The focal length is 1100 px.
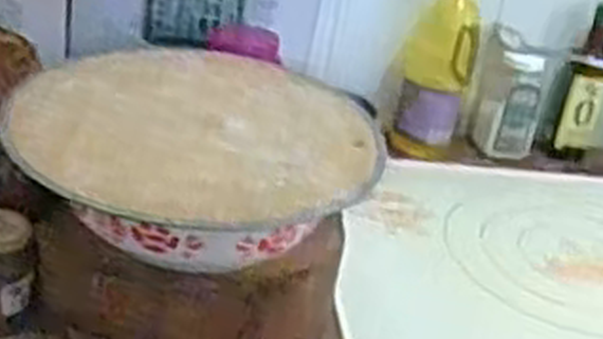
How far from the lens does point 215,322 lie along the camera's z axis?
45.88 inches

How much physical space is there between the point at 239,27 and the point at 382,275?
38.8 centimetres

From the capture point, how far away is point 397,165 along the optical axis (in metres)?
1.664

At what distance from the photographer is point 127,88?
1265 mm

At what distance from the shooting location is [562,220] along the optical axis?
159.6 centimetres

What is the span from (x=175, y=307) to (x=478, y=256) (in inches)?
19.45

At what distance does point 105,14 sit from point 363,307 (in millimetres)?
533

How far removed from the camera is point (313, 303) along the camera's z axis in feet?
3.990

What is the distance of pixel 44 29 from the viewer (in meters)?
1.479

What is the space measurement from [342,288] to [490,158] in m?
0.532

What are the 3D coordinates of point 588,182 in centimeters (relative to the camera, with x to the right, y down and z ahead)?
(43.2, 2.2, 171.7)

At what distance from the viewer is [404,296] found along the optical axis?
4.437ft

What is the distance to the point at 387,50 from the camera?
66.82 inches

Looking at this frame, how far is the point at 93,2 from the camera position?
58.61 inches

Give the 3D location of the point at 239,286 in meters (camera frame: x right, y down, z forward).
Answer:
(-0.065, 0.123, 1.149)

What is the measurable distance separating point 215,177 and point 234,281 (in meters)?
0.112

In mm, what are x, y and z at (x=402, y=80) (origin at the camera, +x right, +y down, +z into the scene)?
(152, -134, 1715)
